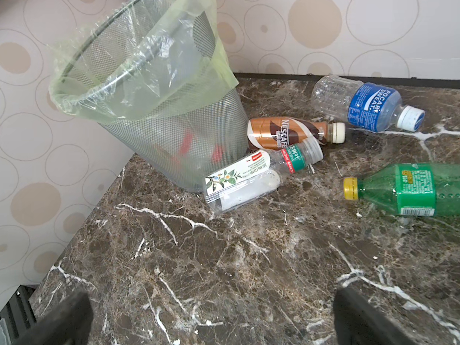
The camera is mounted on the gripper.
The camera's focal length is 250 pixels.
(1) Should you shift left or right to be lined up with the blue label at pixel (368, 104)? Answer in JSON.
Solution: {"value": "right"}
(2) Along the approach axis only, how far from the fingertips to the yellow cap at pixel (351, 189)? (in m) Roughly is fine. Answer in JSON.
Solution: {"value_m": 0.22}
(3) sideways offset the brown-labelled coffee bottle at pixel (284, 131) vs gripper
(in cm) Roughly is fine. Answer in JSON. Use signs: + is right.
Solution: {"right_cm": 13}
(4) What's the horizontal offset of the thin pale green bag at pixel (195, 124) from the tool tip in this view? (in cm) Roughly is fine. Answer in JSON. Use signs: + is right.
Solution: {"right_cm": -2}
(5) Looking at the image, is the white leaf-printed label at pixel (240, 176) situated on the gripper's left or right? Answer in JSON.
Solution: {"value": "right"}
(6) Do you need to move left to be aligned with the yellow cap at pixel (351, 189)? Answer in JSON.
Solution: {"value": false}
